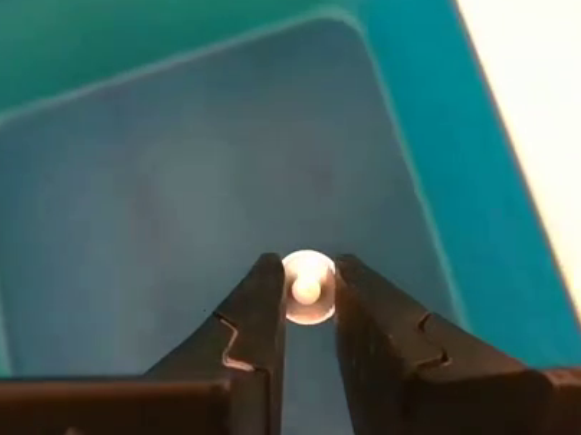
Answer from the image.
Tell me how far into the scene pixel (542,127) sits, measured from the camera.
17 cm
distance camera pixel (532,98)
17 cm
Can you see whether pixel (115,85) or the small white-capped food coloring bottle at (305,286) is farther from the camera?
pixel (115,85)
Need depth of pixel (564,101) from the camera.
17 cm
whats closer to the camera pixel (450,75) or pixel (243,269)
pixel (450,75)
